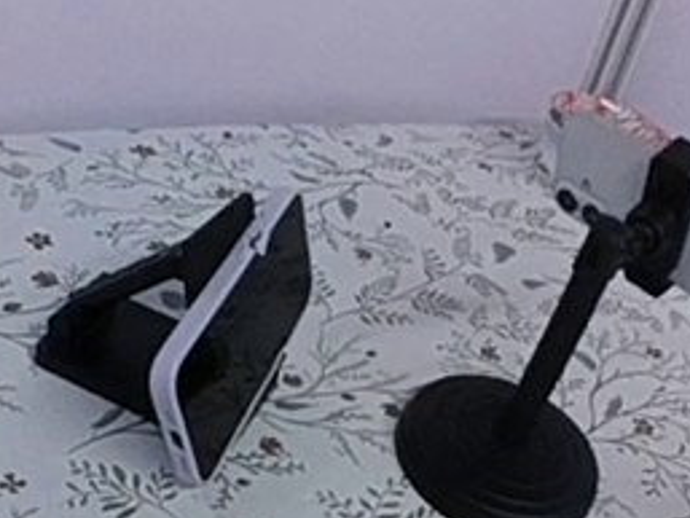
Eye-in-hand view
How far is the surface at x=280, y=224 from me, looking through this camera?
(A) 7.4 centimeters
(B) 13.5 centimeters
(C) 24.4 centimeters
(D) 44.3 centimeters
D
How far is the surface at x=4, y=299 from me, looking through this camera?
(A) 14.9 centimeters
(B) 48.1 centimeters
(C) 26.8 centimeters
B
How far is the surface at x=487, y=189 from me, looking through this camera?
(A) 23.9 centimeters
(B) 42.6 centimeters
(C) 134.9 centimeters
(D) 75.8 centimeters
D
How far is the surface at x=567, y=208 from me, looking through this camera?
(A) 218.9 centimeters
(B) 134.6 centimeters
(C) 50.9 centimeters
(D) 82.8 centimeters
C
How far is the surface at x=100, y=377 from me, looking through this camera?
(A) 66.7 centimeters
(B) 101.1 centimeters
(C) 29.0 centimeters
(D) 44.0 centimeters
D
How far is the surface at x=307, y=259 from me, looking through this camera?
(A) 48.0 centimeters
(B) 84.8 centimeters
A
